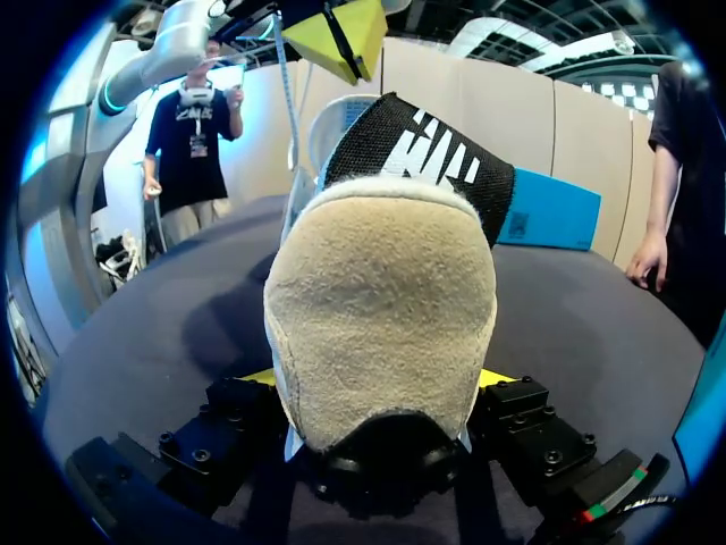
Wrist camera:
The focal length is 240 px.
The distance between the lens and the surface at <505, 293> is 0.241 meters.
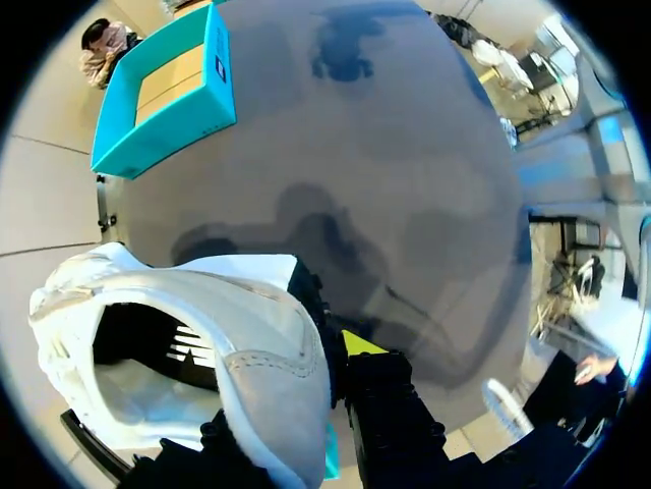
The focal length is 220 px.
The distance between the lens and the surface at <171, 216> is 0.353 meters.
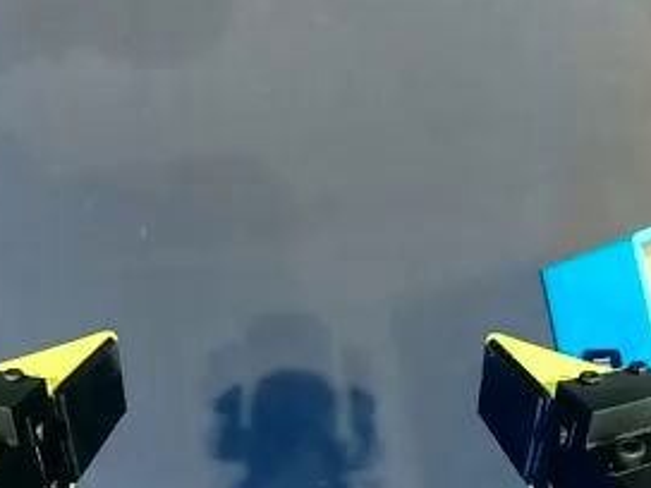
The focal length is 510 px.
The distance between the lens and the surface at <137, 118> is 0.432 meters.
